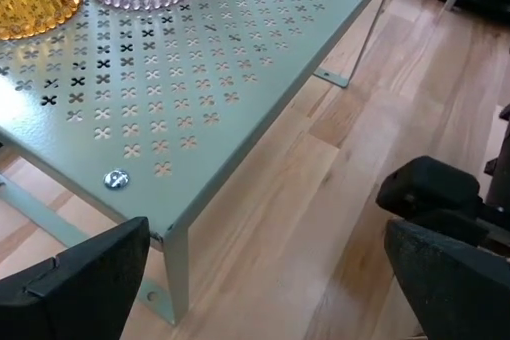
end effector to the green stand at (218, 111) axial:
4.6cm
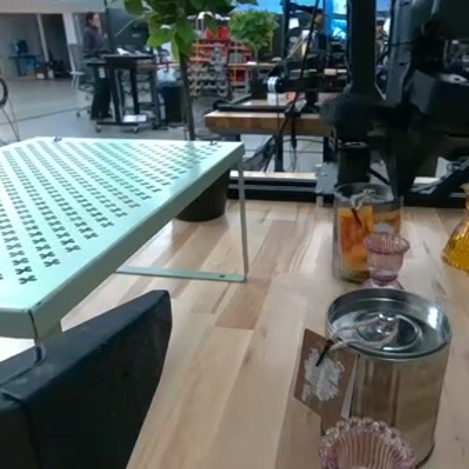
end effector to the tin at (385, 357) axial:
10.6cm
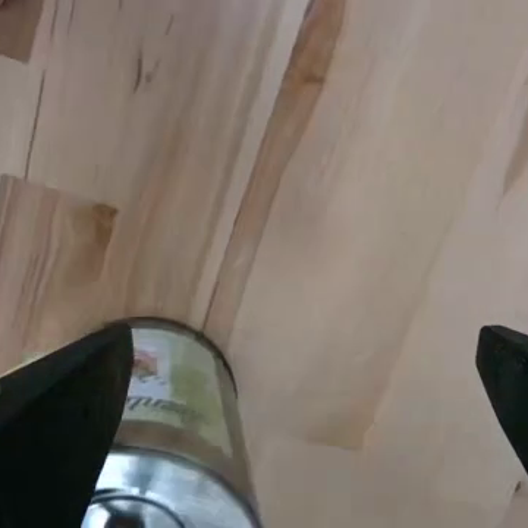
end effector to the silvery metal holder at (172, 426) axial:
1.2cm
